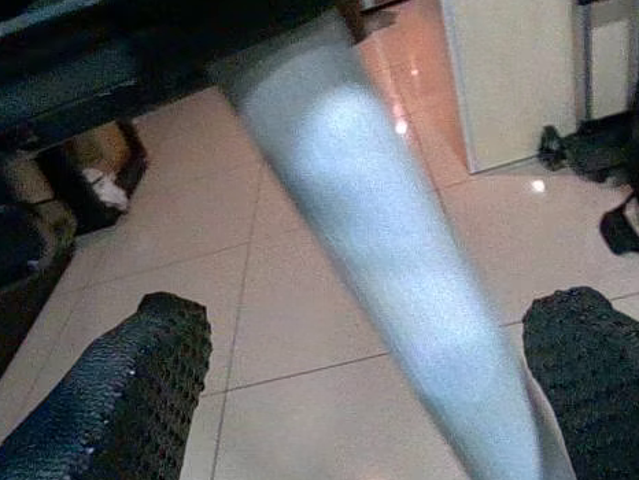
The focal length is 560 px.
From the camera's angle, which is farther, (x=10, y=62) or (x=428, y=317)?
(x=428, y=317)

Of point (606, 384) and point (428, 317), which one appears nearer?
point (606, 384)

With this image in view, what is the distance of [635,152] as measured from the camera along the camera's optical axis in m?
1.040

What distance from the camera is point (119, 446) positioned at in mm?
65

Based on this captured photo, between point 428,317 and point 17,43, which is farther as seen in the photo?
point 428,317

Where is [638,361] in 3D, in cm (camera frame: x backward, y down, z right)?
(-7.0, 1.6, 4.2)

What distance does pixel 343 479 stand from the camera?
0.846m

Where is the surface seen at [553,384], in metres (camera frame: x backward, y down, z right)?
(-0.090, 0.024, 0.039)

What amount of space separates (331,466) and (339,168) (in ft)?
2.844

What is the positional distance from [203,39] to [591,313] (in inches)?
2.74

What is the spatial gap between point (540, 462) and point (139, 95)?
96 mm

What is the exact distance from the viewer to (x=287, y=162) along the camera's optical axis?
8.9 centimetres

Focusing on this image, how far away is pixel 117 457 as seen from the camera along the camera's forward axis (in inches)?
2.52

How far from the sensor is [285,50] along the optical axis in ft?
0.268

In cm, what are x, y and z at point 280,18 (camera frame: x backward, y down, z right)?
(-7.7, -3.0, -0.5)

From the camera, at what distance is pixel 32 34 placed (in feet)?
0.235

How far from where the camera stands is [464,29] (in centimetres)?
119.8

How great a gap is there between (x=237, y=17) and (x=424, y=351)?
6.2cm

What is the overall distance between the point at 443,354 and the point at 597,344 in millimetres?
28

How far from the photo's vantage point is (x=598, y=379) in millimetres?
77

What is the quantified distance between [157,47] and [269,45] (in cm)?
1.6
